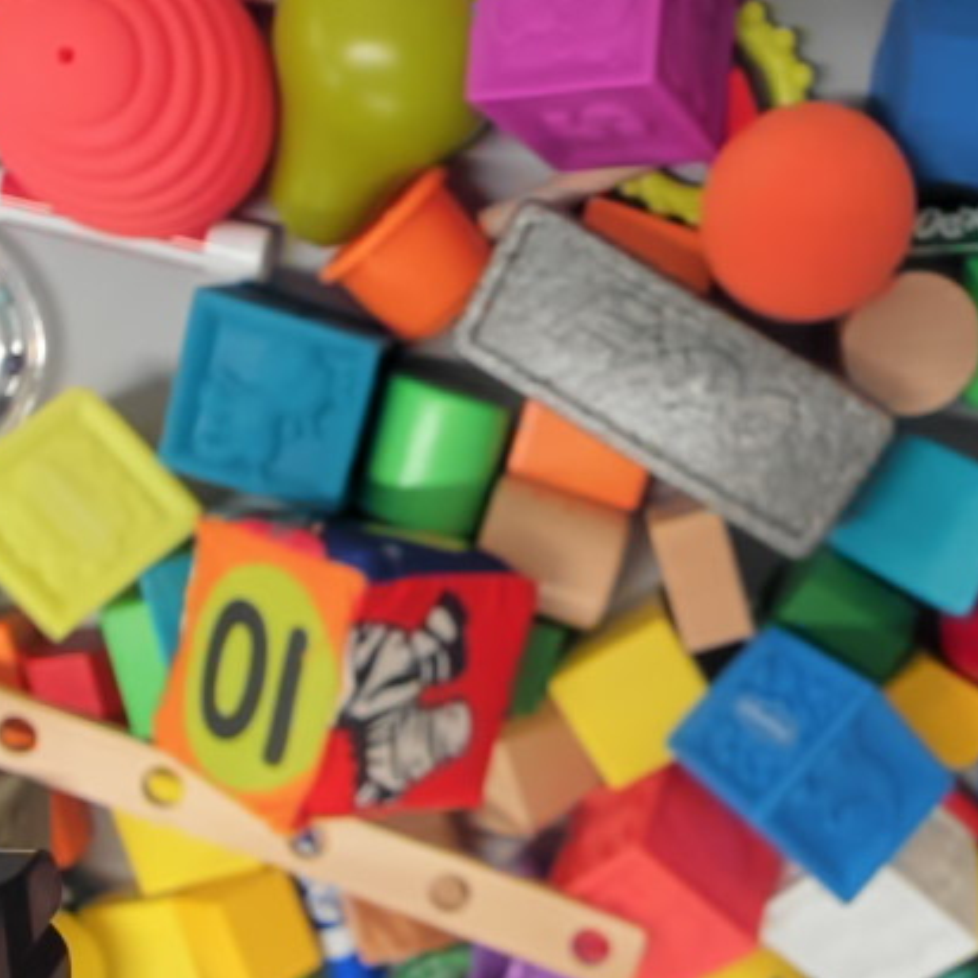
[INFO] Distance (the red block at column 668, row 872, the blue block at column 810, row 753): 6.6 centimetres
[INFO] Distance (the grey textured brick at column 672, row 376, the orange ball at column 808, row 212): 5.9 centimetres
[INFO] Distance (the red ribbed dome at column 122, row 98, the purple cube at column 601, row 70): 12.6 centimetres
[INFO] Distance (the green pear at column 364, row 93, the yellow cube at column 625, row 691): 19.6 centimetres
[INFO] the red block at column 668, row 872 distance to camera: 38.2 centimetres
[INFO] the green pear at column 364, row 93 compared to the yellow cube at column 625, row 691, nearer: the green pear
